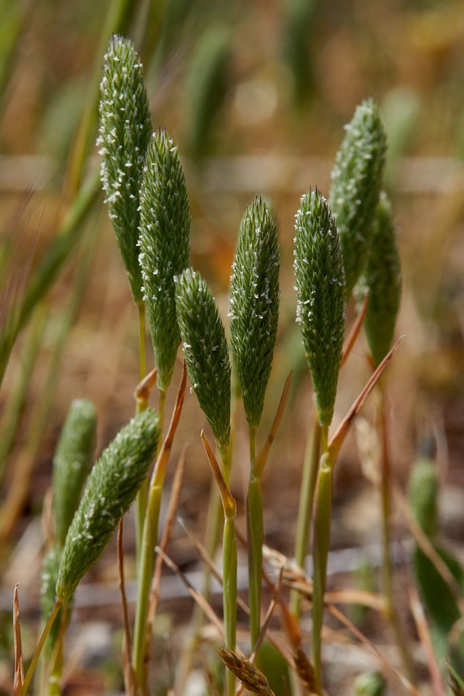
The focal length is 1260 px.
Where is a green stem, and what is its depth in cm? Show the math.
Position in the image: (386, 545)
Endpoints: (380, 384), (411, 680)
Size in pixels = √((411 - 380)² + (680 - 384)²) = 298 px
Actual size ≈ 5.5 cm
Distance = focal length × actual size / size in pixels = 1260 × 5.5 / 298 = 23.3 cm
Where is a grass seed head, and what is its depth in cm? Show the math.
Position in the image: (123, 147)
Endpoints: (119, 37), (136, 302)
Size in pixels = √((136 - 119)² + (302 - 37)²) = 266 px
Actual size ≈ 3.7 cm
Distance = focal length × actual size / size in pixels = 1260 × 3.7 / 266 = 17.5 cm
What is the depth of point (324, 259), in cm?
16.6
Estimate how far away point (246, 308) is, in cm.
16.6
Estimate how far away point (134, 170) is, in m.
0.18
